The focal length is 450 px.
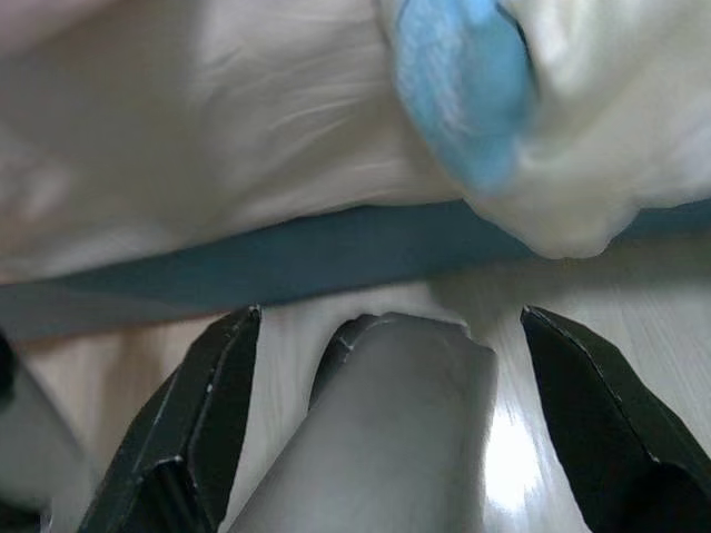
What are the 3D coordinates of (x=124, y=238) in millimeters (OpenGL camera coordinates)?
(-181, 22, -352)

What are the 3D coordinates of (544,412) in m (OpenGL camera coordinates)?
(0.043, -0.033, -0.102)

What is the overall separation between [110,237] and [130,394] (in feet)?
1.03

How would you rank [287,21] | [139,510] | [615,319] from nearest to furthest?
[139,510] → [287,21] → [615,319]

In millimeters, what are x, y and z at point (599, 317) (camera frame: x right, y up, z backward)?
(269, -56, -497)

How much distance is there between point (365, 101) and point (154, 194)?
0.16 meters

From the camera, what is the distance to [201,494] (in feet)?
0.23

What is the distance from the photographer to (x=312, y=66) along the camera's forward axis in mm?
225

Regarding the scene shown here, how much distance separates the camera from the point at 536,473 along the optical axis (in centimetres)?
45.1

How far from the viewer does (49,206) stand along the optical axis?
0.32 m

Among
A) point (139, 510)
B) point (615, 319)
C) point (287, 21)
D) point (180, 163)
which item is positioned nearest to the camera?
point (139, 510)

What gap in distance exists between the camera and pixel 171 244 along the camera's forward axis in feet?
1.21

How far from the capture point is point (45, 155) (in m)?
0.28

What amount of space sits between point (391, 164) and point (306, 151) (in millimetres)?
56

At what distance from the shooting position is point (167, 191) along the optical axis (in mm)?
304

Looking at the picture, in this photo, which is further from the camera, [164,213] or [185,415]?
[164,213]

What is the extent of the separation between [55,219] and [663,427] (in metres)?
0.38

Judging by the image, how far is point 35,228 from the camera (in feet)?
1.12

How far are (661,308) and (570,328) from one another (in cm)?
48.8

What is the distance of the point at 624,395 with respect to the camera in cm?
7.6

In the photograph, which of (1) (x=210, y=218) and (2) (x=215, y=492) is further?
(1) (x=210, y=218)

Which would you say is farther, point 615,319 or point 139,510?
point 615,319

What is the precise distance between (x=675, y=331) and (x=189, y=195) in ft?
1.63
